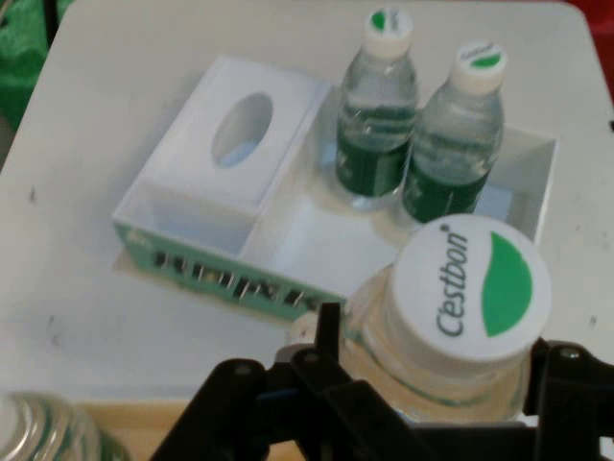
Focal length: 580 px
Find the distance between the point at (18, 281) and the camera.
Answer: It's roughly 0.499 m from the lens.
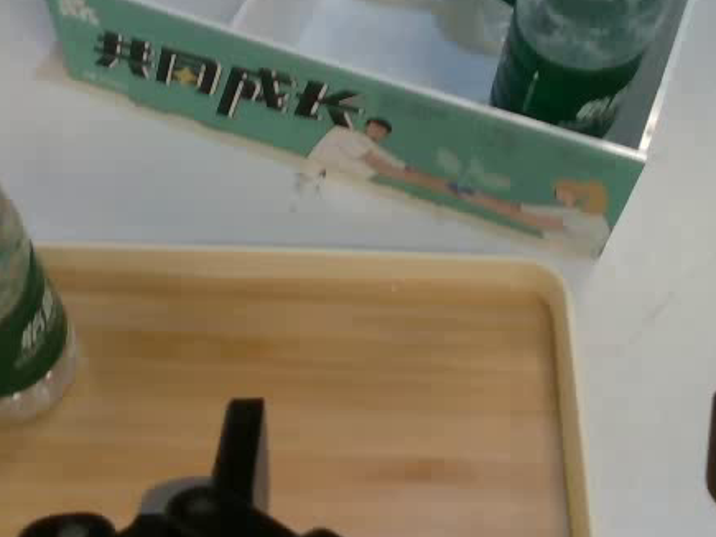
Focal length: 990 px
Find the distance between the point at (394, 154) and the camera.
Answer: It's roughly 0.494 m from the lens.
